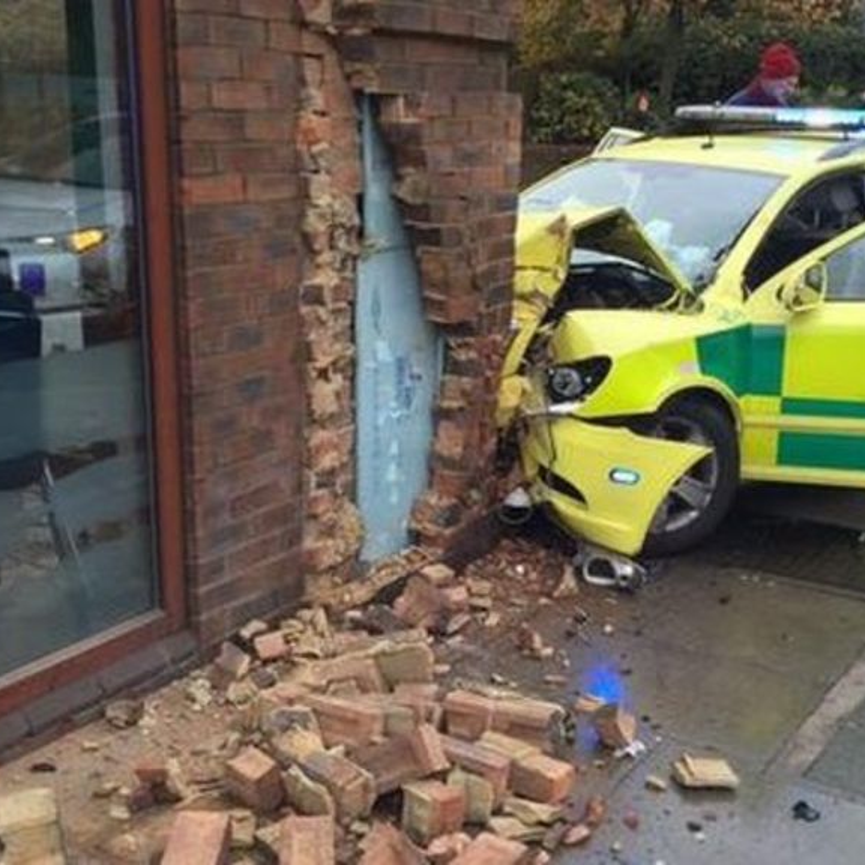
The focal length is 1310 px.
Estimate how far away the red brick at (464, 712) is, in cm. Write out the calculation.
Opposite edges: (442, 714), (493, 714)
Actual size ≈ 14.8 cm
Apparent size = 493 - 442 = 51 px
Distance = focal length × actual size / apparent size = 1310 × 14.8 / 51 = 380.2 cm
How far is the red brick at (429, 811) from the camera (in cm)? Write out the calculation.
Opposite edges: (401, 811), (465, 811)
Actual size ≈ 16.4 cm
Apparent size = 465 - 401 = 64 px
Distance = focal length × actual size / apparent size = 1310 × 16.4 / 64 = 335.7 cm
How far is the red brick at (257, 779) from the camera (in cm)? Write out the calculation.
Opposite edges: (254, 747), (254, 810)
Actual size ≈ 16.4 cm
Apparent size = 810 - 747 = 63 px
Distance = focal length × actual size / apparent size = 1310 × 16.4 / 63 = 341.0 cm
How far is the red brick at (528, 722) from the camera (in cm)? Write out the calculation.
Opposite edges: (492, 714), (564, 728)
Actual size ≈ 21.7 cm
Apparent size = √((564 - 492)² + (728 - 714)²) = 73 px
Distance = focal length × actual size / apparent size = 1310 × 21.7 / 73 = 389.4 cm
